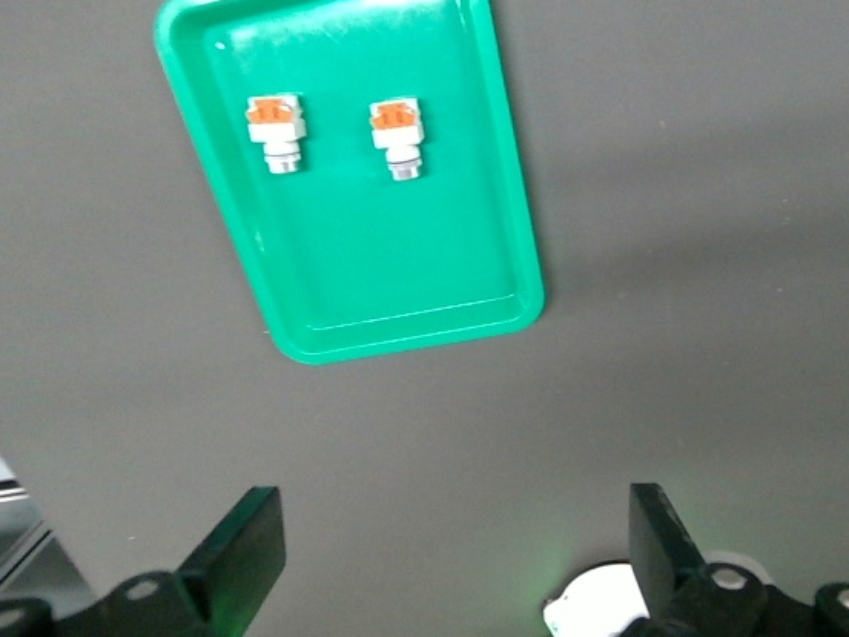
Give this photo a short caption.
Two small parts in a green tray
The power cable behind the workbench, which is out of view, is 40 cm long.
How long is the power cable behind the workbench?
40 cm
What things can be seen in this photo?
A tray holding two small connector-like parts, black gripper fingers, a white object and a metallic item at the edge are in view on a grey surface.
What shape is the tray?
It is roughly rectangular with rounded corners.
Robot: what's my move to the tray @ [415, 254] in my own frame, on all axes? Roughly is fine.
7 cm to the left, 7 cm up and 40 cm forward.
